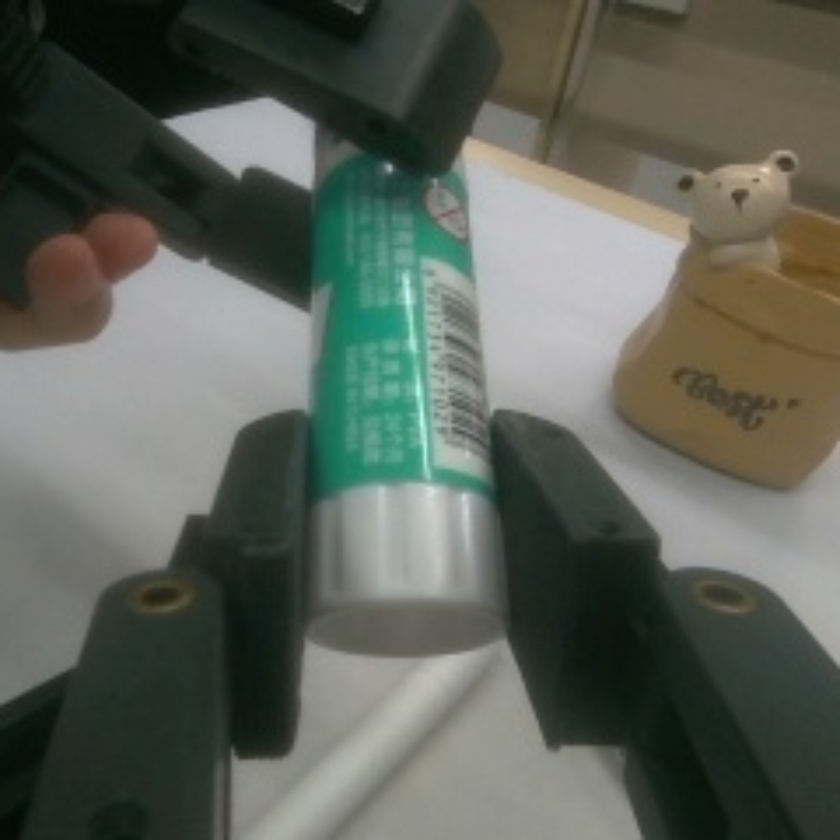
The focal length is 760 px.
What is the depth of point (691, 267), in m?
0.255
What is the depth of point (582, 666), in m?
0.069
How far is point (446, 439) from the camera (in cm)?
7.9
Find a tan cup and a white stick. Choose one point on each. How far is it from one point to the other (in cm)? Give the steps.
Tan cup: at (778, 351), depth ≈ 24.1 cm
White stick: at (379, 743), depth ≈ 17.5 cm
Offset in the image plane ≈ 16.3 cm
Depth offset = 24.1 − 17.5 = 6.6 cm
Straight-line distance = √(offset in the image plane² + depth offset²) = √(16.3² + 6.6²) = 17.6 cm
